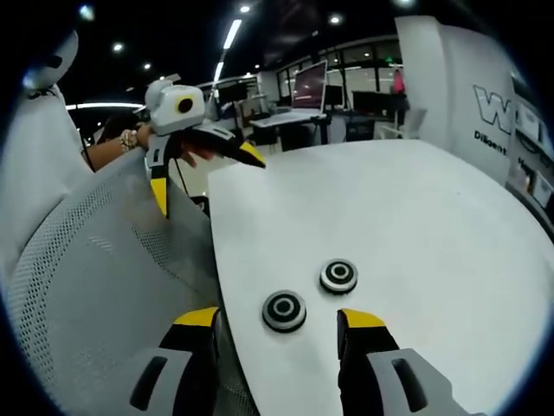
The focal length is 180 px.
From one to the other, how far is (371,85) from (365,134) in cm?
159.3

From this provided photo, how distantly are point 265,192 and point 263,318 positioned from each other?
0.268 metres

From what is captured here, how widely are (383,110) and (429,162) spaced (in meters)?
2.082

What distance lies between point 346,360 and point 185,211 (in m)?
0.309

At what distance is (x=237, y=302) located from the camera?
0.189m

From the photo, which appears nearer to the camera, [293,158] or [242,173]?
[242,173]

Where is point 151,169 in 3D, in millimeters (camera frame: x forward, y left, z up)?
(177, 154, 62)

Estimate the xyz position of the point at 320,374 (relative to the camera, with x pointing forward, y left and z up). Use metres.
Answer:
(0.117, -0.036, -0.137)

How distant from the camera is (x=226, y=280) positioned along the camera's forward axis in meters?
0.214

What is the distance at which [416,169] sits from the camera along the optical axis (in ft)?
1.427

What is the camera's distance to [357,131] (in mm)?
1840

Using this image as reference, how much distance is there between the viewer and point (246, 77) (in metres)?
3.613

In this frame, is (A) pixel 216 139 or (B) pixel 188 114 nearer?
(B) pixel 188 114

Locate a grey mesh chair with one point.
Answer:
(86, 286)

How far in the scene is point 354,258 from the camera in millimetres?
220

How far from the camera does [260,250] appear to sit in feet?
0.822

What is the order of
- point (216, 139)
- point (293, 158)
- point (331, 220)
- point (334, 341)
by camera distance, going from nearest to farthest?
point (334, 341)
point (216, 139)
point (331, 220)
point (293, 158)

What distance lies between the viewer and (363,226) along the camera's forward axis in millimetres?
266
